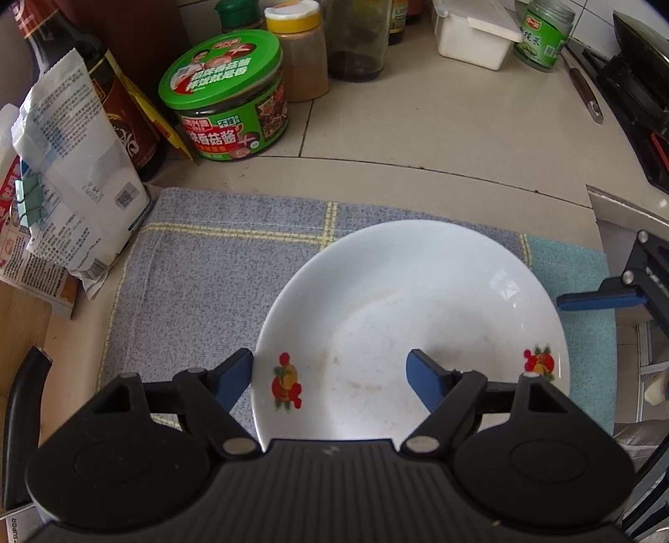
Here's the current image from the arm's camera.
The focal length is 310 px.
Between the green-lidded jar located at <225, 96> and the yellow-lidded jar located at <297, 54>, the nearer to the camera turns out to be the green-lidded jar.
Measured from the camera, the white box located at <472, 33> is twenty-five centimetres away.
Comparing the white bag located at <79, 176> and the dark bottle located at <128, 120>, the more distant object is the dark bottle.
